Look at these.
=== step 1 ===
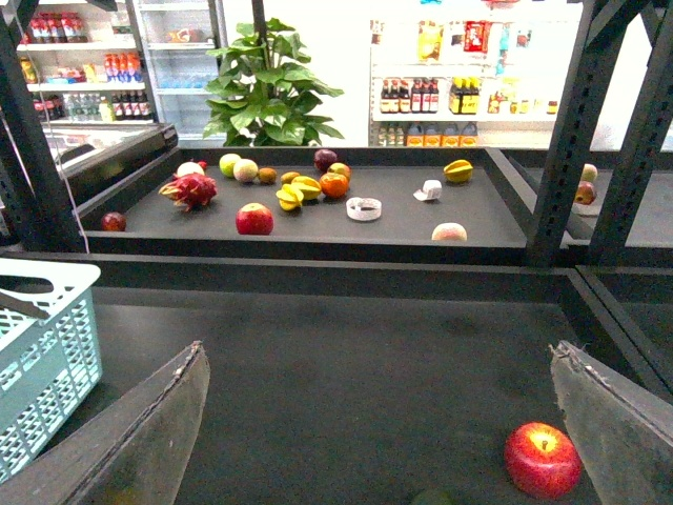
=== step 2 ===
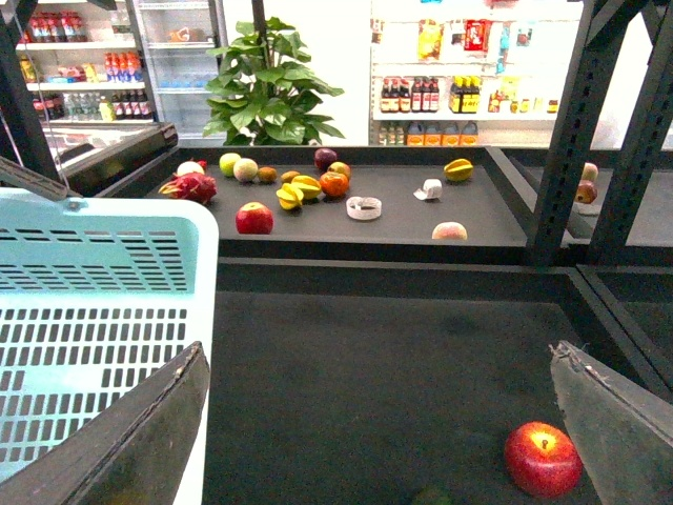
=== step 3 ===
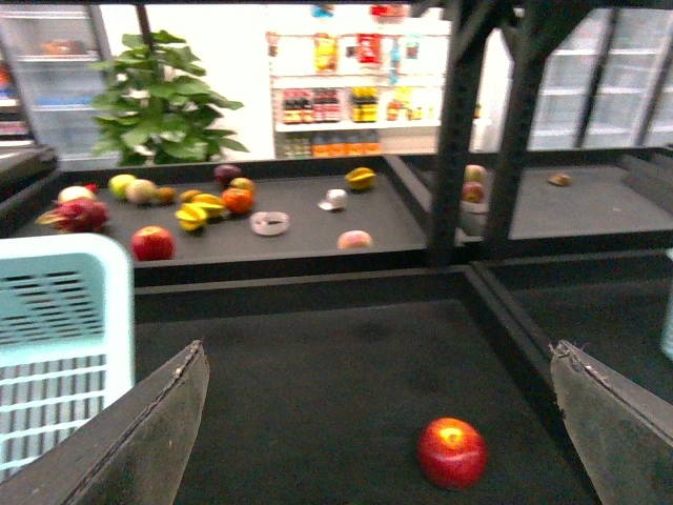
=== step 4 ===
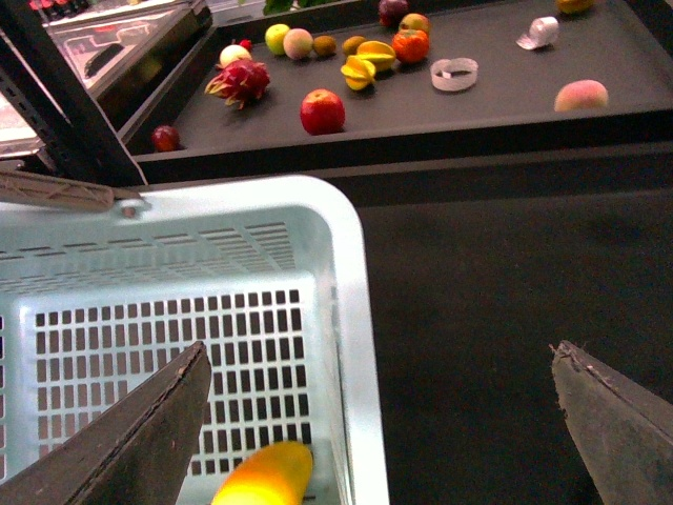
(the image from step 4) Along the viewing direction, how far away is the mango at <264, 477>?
approximately 32.5cm
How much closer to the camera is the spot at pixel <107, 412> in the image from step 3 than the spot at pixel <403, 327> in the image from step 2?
68.0cm
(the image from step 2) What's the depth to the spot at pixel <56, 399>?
approximately 44.0cm
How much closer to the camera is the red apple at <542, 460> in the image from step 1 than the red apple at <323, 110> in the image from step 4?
38.8cm
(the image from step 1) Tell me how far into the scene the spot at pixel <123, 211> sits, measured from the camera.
approximately 118.8cm
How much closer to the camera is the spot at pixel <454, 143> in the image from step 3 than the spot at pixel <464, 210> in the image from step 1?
42.0cm
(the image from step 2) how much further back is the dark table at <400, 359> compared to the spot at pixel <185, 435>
approximately 60.0cm
